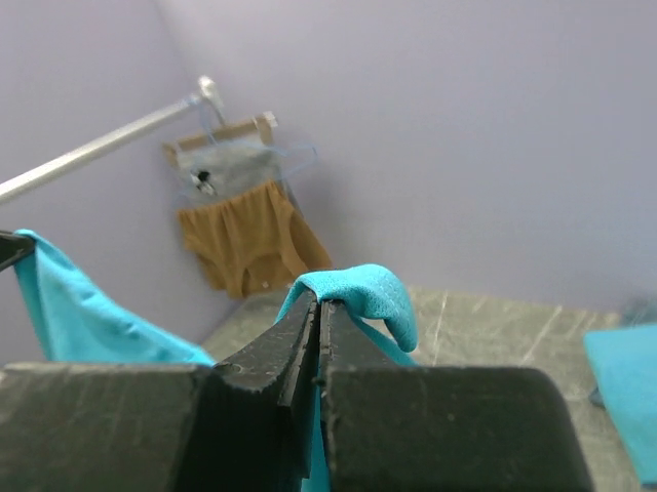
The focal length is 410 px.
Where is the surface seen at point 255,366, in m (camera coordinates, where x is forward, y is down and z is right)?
(0.075, 0.023, -0.015)

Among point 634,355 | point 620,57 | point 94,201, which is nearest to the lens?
point 620,57

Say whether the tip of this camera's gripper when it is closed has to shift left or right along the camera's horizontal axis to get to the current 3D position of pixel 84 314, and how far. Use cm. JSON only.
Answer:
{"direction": "left", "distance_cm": 22.6}

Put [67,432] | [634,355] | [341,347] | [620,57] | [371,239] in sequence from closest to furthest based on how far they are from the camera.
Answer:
[67,432]
[341,347]
[620,57]
[634,355]
[371,239]

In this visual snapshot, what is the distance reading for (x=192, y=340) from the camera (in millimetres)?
1056

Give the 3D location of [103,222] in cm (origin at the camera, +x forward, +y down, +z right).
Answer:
(84.9, -4.5, -49.5)

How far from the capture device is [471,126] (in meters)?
0.718

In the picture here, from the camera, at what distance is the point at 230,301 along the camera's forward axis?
1151 millimetres

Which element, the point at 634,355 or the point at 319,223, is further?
the point at 319,223

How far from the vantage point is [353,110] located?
0.821 meters

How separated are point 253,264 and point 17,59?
1.947ft

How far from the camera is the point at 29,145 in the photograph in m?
0.713

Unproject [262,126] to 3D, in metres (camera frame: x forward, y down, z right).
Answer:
(0.831, -0.242, -0.153)

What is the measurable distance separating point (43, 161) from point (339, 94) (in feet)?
1.872

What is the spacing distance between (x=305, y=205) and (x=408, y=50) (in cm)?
47.5

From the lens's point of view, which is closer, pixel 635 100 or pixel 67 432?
pixel 67 432

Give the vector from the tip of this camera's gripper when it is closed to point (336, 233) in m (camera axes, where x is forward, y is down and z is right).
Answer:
(0.909, -0.047, 0.004)

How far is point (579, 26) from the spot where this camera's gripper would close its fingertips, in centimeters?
63.1

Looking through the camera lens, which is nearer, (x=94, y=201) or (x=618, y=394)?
(x=618, y=394)

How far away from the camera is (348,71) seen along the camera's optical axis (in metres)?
0.779

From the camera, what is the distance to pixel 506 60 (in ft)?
2.072

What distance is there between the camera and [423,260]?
955mm

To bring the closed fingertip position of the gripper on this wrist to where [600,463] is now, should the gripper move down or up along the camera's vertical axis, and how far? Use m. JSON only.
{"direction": "down", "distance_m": 0.296}

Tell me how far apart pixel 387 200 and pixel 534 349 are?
42.3 cm

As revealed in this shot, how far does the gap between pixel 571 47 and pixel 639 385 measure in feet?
1.631

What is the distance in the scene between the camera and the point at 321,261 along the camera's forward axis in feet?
3.136

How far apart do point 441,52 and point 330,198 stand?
1.412 ft
